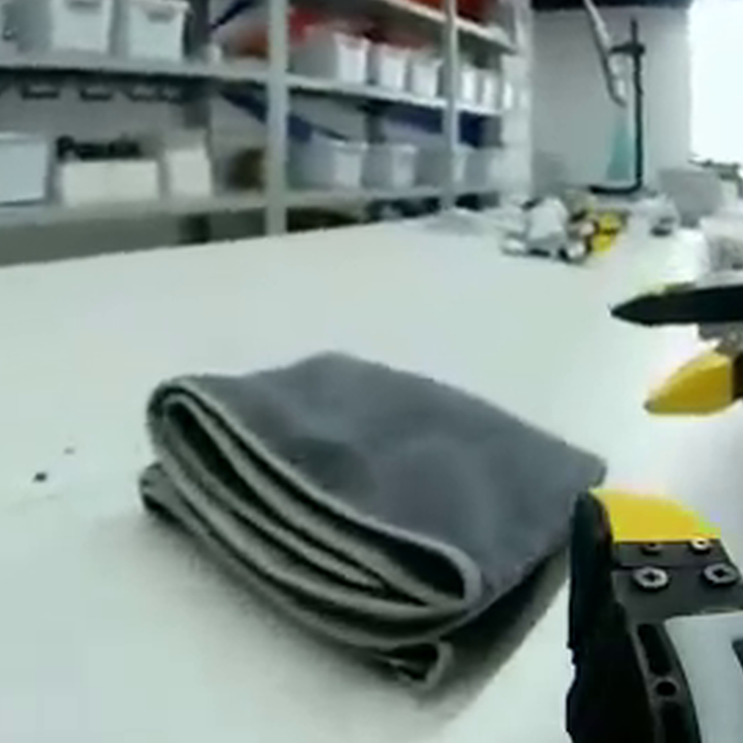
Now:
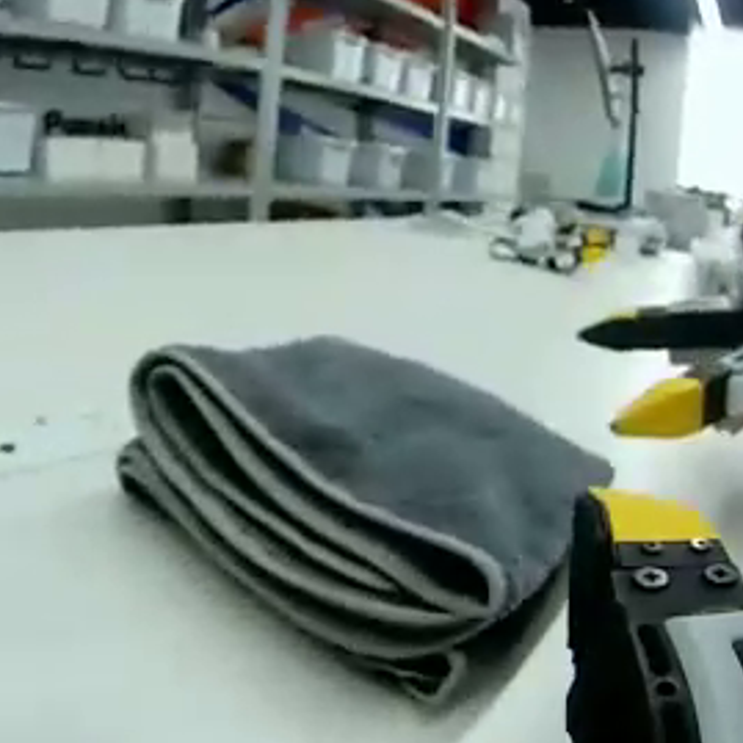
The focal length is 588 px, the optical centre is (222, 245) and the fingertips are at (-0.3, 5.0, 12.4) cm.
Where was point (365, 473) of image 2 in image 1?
[360, 481]
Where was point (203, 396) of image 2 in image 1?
[210, 420]
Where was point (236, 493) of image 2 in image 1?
[243, 506]
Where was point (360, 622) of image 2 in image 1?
[356, 618]
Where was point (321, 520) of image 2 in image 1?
[318, 527]
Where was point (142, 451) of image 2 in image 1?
[160, 474]
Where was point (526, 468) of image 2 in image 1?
[510, 468]
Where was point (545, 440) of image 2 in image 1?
[530, 439]
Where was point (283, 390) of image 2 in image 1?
[285, 409]
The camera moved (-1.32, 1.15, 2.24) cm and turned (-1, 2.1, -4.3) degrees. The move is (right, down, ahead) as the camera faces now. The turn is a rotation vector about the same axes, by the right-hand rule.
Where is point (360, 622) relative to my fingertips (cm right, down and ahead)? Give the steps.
Match in image 1: (356, 618)
Lens distortion: too large to triangulate
Depth by eye ≈ 15.2 cm
Right of the camera ≈ 4.3 cm
Down from the camera ≈ 11.8 cm
Offset = (right, down, depth) − fingertips = (4.3, 11.8, 15.2) − (-0.3, 5.0, 12.4) = (4.6, 6.8, 2.8) cm
Between the fingers? no
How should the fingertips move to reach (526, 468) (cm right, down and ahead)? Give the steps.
Match in image 1: (510, 468)
Lens distortion: too large to triangulate
Depth by eye ≈ 20.5 cm
Right of the camera ≈ 12.5 cm
Down from the camera ≈ 9.1 cm
Offset = (right, down, depth) − fingertips = (12.5, 9.1, 20.5) − (-0.3, 5.0, 12.4) = (12.8, 4.1, 8.1) cm
Between the fingers? no
